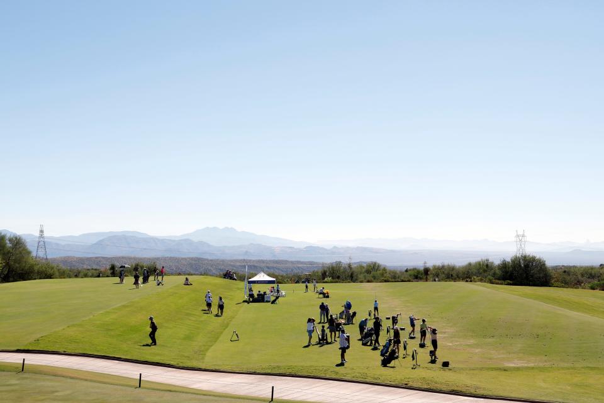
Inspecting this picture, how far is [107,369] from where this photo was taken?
2491 centimetres

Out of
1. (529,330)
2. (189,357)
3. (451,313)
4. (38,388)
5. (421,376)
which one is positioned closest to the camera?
(38,388)

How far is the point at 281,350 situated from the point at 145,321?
11146 millimetres

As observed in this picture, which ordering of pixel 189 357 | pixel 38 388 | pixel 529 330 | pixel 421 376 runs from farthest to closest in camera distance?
pixel 529 330
pixel 189 357
pixel 421 376
pixel 38 388

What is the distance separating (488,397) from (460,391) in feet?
3.97

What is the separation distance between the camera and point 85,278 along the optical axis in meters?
67.6

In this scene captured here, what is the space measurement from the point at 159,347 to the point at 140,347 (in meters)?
1.20

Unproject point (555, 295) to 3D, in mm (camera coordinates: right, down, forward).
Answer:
(32488, 11986, 62500)

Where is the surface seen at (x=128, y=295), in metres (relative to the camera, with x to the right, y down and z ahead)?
(-16.30, 8.76, 45.66)

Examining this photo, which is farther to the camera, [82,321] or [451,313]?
[451,313]

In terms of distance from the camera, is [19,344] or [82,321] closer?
[19,344]

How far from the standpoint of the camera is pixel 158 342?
32.3m

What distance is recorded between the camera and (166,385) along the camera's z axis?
22359 mm

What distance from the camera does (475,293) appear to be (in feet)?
186

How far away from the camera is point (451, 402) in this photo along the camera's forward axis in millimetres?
19922

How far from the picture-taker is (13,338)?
28.6m

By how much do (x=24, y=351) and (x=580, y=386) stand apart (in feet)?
93.0

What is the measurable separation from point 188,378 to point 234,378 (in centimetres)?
231

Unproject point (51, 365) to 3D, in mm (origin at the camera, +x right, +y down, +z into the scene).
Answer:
(-12425, 8143, 24203)

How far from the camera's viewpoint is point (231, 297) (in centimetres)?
5881

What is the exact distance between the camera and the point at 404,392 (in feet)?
70.7

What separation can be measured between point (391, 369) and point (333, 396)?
6.53 metres
